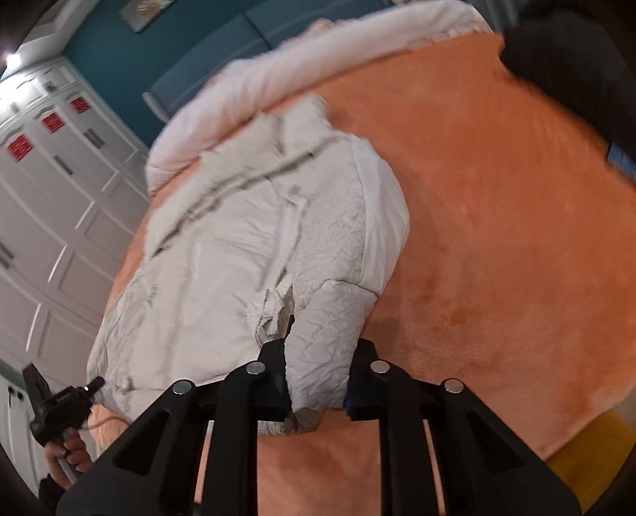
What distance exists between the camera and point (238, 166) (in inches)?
15.50

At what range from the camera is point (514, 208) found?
15.5cm

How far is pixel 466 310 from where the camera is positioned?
142 mm

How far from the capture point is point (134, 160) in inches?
60.83

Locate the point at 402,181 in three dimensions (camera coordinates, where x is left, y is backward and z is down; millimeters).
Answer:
(-90, -238, -81)

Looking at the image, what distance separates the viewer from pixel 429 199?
20.7 centimetres

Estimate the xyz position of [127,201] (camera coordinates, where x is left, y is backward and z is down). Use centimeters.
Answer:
(141.1, -139.5, -42.7)

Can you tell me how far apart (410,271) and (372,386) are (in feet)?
0.41

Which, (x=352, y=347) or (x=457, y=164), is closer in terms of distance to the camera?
(x=352, y=347)

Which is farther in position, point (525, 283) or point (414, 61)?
point (414, 61)

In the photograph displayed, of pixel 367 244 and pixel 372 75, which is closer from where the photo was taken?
pixel 367 244

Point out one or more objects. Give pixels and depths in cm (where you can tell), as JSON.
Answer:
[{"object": "yellow floor", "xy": [584, 444]}, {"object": "pale pink duvet", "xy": [286, 67], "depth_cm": 65.2}, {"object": "teal padded headboard", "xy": [238, 43]}, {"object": "teal wall", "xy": [103, 52]}]

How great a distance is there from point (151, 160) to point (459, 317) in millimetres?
1292

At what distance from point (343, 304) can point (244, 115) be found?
3.106 ft

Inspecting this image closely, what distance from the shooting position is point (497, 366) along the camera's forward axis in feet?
0.37

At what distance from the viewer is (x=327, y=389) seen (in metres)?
0.07

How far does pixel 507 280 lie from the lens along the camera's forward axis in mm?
134

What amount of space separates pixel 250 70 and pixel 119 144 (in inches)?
63.31
